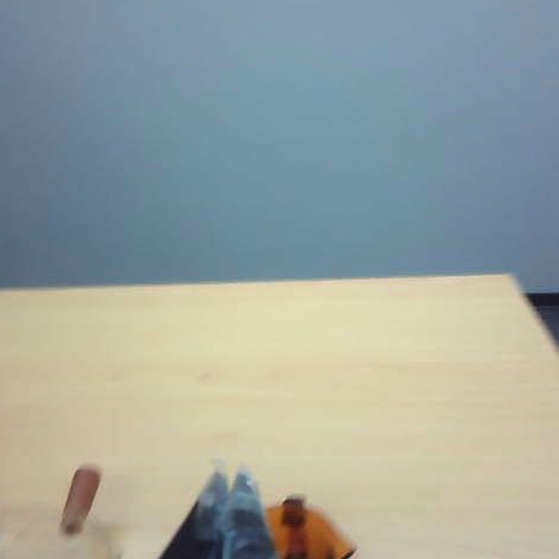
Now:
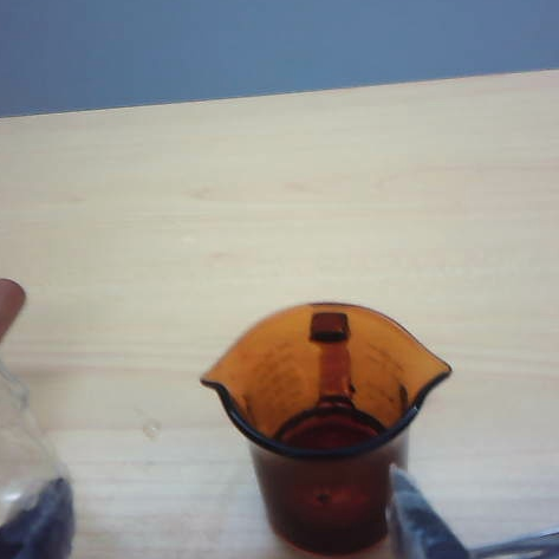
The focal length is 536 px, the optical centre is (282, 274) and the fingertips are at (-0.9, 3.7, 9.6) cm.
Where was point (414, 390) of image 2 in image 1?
out of view
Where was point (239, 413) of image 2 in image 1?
out of view
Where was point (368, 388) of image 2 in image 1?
out of view
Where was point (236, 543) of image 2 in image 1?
out of view
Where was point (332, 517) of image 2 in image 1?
out of view
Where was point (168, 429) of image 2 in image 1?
out of view
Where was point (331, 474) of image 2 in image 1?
out of view
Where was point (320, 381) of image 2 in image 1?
[289, 555]
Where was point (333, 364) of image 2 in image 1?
[295, 543]
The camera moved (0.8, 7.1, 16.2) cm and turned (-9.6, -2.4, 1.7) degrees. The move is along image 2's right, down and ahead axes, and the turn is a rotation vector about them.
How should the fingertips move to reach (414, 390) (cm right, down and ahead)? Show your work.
Match in image 1: out of view, so can't triangulate
Estimated depth ≈ 15.1 cm
Right of the camera = (x − centre x) × depth ÷ focal length = (414 − 282) × 15.1 ÷ 536 = 3.7 cm
Down from the camera = (y − centre y) × depth ÷ focal length = (390 − 274) × 15.1 ÷ 536 = 3.3 cm
Offset = (right, down, depth) − fingertips = (3.7, 3.3, 15.1) − (-0.9, 3.7, 9.6) = (4.6, -0.4, 5.5) cm
Between the fingers? no
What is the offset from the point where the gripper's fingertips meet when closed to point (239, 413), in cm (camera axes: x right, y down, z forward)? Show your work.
Match in image 1: out of view, so can't triangulate
Estimated depth ≈ 14.4 cm
Right of the camera = (x − centre x) × depth ÷ focal length = (239 − 282) × 14.4 ÷ 536 = -1.2 cm
Down from the camera = (y − centre y) × depth ÷ focal length = (413 − 274) × 14.4 ÷ 536 = 3.7 cm
Offset = (right, down, depth) − fingertips = (-1.2, 3.7, 14.4) − (-0.9, 3.7, 9.6) = (-0.3, 0.0, 4.8) cm
Between the fingers? no
